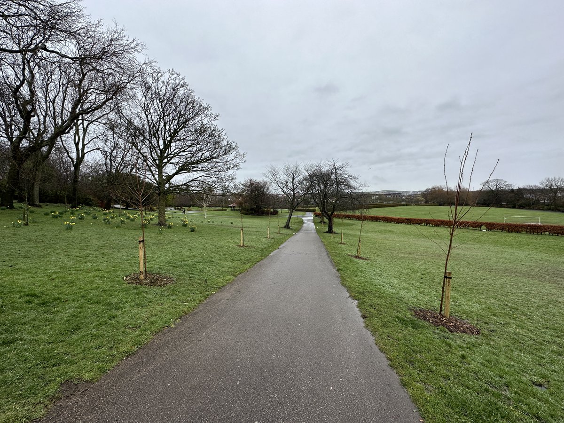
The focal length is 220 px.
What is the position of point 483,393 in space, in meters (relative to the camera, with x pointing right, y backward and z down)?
(2.43, -2.61, 2.19)

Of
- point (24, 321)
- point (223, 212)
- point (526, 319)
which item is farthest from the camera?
point (223, 212)

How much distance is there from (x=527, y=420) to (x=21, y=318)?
22.5 ft

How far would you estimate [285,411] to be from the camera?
2.24 meters

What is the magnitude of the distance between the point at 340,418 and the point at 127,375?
8.13ft

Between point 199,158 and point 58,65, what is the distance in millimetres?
9526

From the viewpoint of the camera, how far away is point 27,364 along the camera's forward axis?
8.52 ft

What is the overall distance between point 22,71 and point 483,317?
21.5m

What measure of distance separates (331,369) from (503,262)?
51.1ft

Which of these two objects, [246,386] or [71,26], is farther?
[71,26]

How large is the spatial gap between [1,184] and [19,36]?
73.8ft

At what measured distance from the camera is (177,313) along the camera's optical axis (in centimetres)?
424

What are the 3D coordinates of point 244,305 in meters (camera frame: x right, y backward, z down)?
(-0.84, -4.91, 2.12)

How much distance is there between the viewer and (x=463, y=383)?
109 inches

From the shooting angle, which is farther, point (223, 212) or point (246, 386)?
point (223, 212)

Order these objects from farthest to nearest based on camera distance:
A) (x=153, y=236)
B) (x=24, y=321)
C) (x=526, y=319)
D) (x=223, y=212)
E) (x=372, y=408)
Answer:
(x=223, y=212) > (x=153, y=236) > (x=526, y=319) > (x=24, y=321) > (x=372, y=408)

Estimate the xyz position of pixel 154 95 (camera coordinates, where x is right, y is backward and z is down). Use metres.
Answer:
(-9.32, -15.95, -8.49)

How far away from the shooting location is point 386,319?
453 cm

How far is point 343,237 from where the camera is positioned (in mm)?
21969

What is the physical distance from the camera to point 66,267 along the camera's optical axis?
19.1 feet

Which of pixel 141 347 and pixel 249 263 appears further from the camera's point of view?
pixel 249 263

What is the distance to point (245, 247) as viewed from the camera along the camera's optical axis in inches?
460

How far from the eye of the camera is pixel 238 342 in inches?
135
